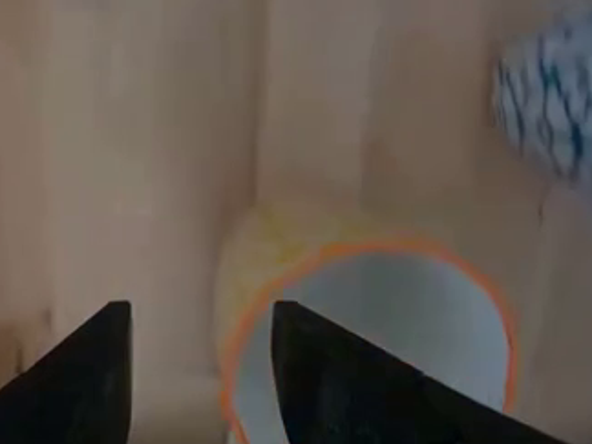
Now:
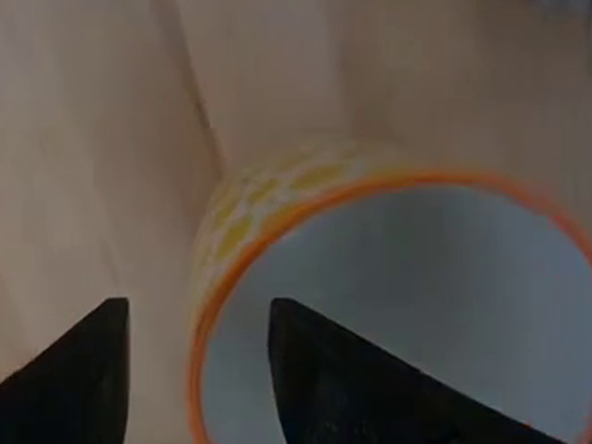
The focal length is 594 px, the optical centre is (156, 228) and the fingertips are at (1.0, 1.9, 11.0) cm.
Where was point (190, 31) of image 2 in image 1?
[269, 80]
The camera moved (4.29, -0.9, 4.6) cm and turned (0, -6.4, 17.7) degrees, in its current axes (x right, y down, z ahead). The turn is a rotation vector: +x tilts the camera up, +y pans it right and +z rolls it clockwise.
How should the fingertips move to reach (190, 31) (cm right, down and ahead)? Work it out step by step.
In image 1: (269, 80)
Lens distortion: small
Without the rotation = (269, 80) rotated by (0, 6.4, -17.7) degrees = (286, 38)
Parallax in x = 286 - 190 = 96 px
Pixels from centre = 286 - 156 = 130 px
Depth = (focal length * move right - pixels from centre * move ahead) / parallax = (594 * 4.29 - 130 * 4.6) / 96 = (2548.26 - 598) / 96 = 1950.26 / 96 = 20.3 cm
Right of the camera = (x - centre x) * depth / focal length = (190 - 156) * 20.3 / 594 = 1.2 cm
Down from the camera = (y - centre y) * depth / focal length = (31 - 228) * 20.3 / 594 = -6.7 cm
From the fingertips = (right, down, depth) - fingertips = (1.2, -6.7, 20.3) - (1.0, 1.9, 11.0) = (0.2, -8.6, 9.3) cm
Would the fingertips close on that exact spot? no
